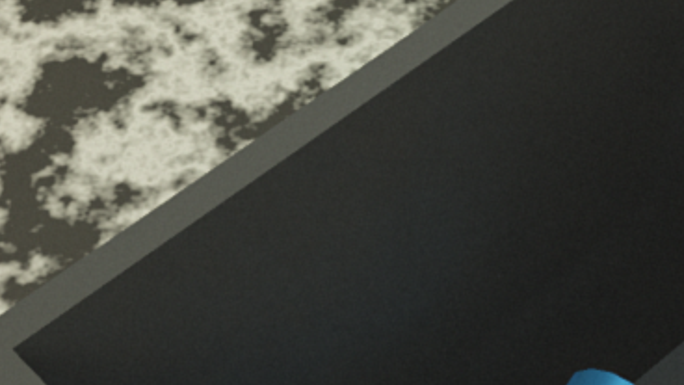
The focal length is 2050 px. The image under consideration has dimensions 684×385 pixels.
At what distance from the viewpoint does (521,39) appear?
0.475m

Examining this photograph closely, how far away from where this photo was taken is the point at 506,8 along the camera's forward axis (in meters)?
0.462

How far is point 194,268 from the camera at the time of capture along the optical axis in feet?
1.433

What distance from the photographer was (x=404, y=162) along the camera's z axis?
471 millimetres

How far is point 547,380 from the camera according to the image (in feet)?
1.981

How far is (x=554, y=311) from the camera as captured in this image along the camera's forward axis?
1.898 feet

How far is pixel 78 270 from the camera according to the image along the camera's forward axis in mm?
420

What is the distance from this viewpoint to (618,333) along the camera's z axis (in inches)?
24.42

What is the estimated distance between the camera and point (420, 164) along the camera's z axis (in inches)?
18.79
